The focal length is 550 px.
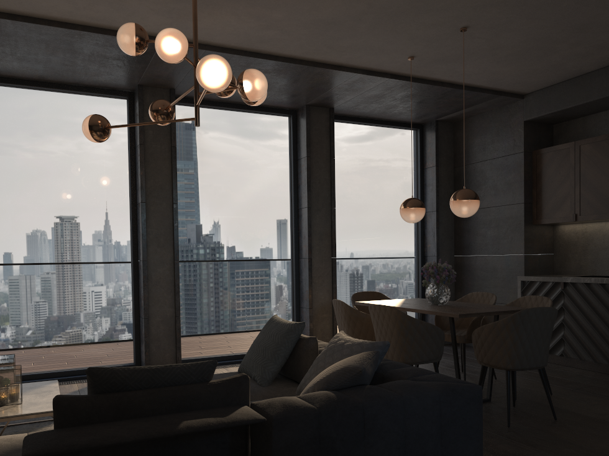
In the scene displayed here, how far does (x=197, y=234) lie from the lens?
245 inches

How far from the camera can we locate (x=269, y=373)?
348cm

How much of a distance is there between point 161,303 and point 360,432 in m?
3.89

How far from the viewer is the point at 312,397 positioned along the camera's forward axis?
2.32 m

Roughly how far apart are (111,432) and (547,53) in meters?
5.00

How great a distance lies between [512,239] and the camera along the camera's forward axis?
660 cm

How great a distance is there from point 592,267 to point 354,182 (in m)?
2.96

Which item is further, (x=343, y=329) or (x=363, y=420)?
(x=343, y=329)

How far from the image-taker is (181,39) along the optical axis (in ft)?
10.5

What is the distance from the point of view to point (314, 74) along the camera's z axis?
554 cm

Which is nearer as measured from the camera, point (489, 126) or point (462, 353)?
point (462, 353)

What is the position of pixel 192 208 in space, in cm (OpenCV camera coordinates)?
(-126, -22, 622)

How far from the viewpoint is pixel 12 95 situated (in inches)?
217

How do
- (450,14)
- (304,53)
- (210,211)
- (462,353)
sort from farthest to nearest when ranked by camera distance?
(210,211)
(462,353)
(304,53)
(450,14)

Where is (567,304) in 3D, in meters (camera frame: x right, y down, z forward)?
(2.79, 0.82, 5.79)

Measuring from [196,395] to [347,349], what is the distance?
110 centimetres

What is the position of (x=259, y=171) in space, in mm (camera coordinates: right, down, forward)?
(-536, -665, 6601)

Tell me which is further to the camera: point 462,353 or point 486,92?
point 486,92

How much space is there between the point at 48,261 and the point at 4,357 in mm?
2055

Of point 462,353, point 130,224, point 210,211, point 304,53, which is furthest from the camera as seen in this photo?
point 210,211

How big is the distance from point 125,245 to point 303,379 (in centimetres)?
336

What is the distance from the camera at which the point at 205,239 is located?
626 centimetres

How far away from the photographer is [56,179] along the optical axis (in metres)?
5.62
